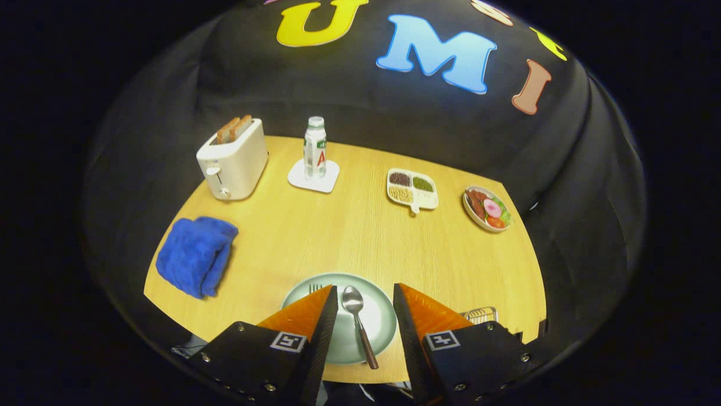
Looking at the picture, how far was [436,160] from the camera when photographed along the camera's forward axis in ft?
2.304

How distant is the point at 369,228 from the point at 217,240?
0.339m

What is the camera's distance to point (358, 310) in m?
0.285

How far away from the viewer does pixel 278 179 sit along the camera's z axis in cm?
51.2

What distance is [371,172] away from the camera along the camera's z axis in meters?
0.617

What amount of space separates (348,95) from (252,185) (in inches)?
16.80

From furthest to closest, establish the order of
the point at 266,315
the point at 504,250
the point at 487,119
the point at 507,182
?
the point at 507,182
the point at 487,119
the point at 504,250
the point at 266,315

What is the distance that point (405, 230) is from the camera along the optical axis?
46.0 cm

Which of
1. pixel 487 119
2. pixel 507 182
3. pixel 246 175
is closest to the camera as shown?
pixel 246 175

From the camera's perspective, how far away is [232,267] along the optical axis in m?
0.298

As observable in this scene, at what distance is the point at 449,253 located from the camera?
423mm

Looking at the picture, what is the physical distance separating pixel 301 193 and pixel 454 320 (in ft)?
1.564

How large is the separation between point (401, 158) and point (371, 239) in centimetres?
43.6

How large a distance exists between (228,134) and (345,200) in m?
0.372

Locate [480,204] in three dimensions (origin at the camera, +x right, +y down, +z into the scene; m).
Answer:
(0.407, 0.003, 0.553)

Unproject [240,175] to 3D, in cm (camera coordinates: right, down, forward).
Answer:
(-27.6, -7.5, 36.8)

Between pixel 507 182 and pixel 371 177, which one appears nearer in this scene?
pixel 371 177

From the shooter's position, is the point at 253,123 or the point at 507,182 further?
the point at 507,182

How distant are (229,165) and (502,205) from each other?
857 millimetres

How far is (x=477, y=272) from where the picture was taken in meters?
0.384

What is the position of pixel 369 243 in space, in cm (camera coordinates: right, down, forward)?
(1.9, 10.5, 41.5)

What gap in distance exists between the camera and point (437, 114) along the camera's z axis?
53.3 centimetres

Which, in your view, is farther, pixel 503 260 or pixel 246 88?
pixel 246 88
